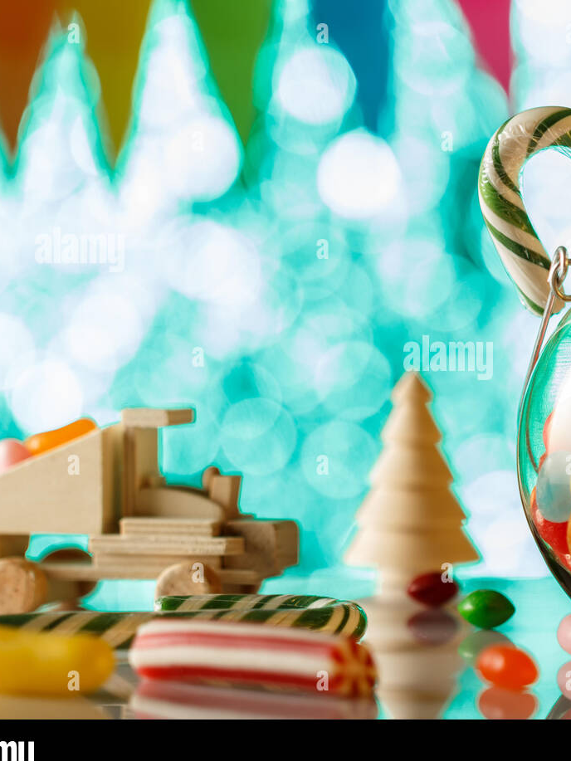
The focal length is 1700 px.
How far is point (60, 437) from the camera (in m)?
0.544
